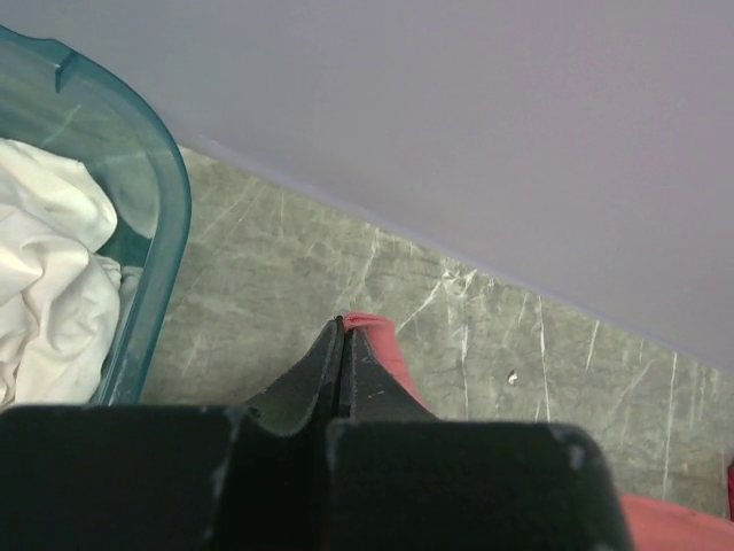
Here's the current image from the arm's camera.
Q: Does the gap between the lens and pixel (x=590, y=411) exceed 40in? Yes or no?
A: No.
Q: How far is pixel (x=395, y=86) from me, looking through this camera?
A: It's 23.9cm away.
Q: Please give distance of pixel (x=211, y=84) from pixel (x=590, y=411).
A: I get 44.4cm.
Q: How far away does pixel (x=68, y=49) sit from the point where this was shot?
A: Maybe 21.1cm.
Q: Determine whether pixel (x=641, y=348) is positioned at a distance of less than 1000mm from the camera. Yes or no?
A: Yes.
